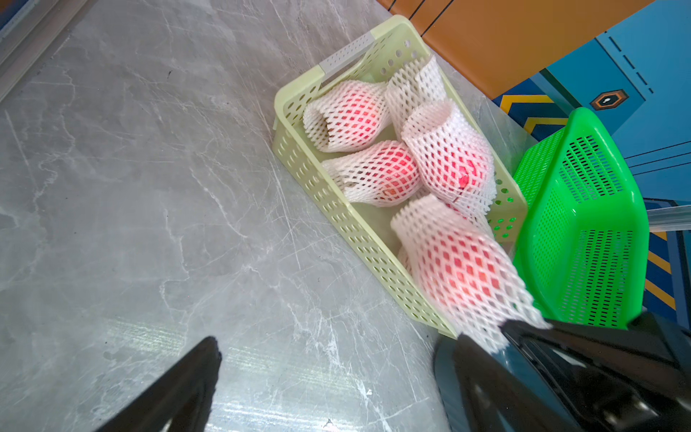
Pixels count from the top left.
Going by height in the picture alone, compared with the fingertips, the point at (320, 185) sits higher.
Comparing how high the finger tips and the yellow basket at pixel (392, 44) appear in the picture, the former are lower.
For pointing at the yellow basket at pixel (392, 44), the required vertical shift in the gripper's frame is up.
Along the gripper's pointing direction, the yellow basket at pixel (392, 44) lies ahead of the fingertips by 0.29m.
